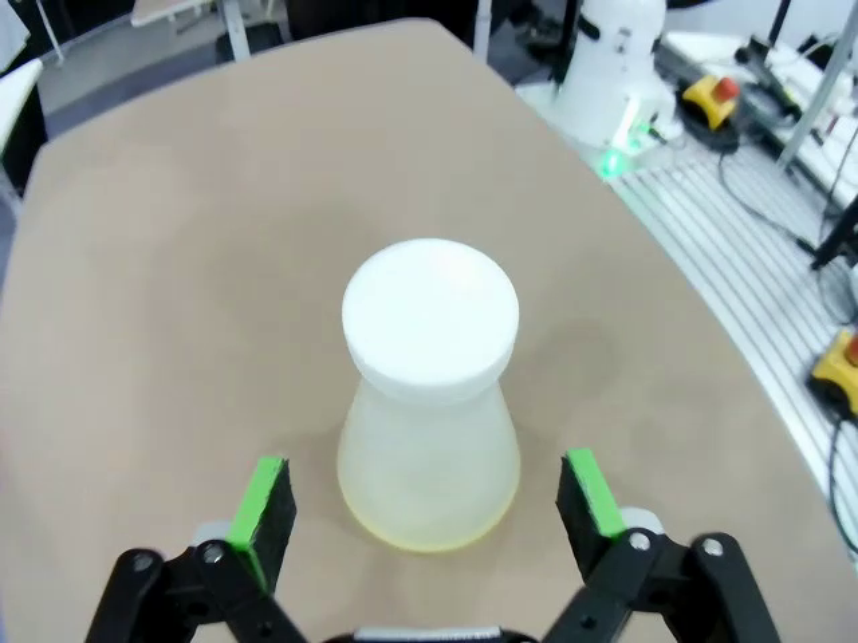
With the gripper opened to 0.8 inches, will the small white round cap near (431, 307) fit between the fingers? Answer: no
